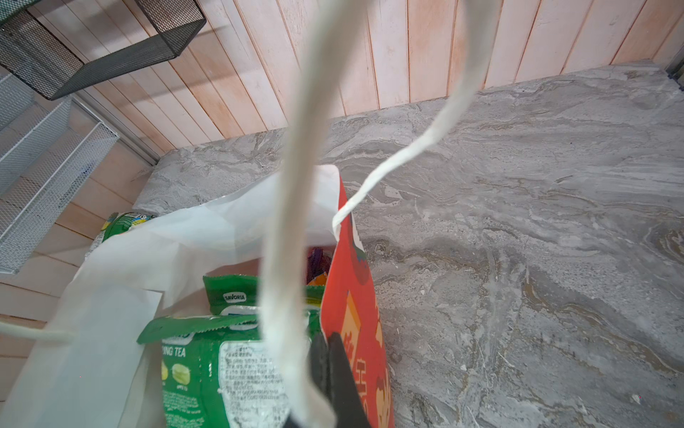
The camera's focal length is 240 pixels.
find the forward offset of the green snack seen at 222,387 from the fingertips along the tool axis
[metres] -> Looks like 0.023 m.
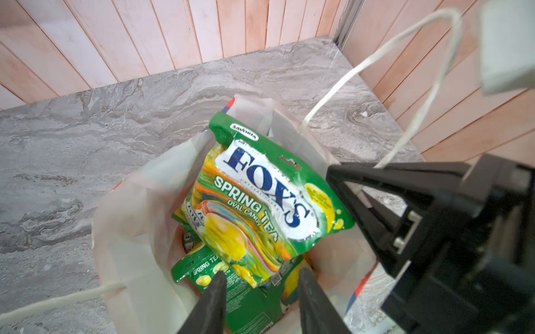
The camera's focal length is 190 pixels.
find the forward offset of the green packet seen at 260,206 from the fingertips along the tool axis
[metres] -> Looks like 0.060 m.
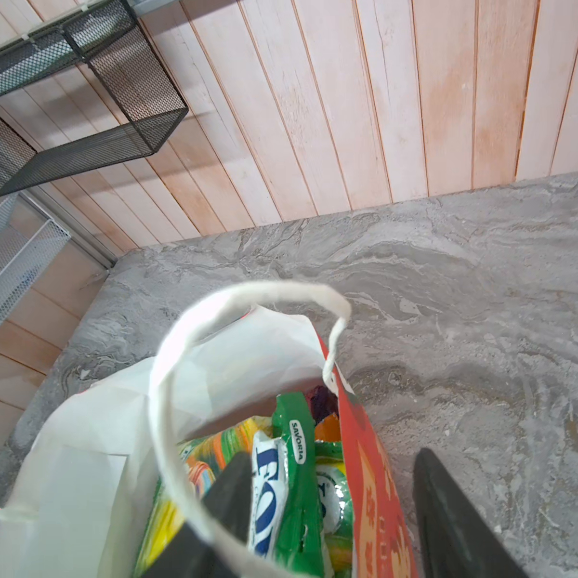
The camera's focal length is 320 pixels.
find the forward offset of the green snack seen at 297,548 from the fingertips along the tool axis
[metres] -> Looks like 0.027 m.
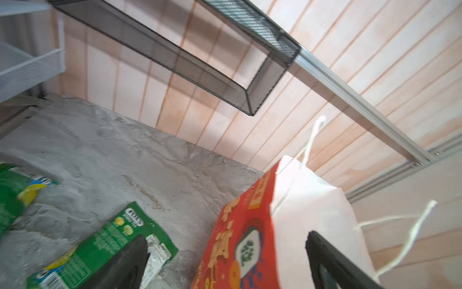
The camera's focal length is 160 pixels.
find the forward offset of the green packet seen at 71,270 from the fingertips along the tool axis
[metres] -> Looks like 0.077 m.
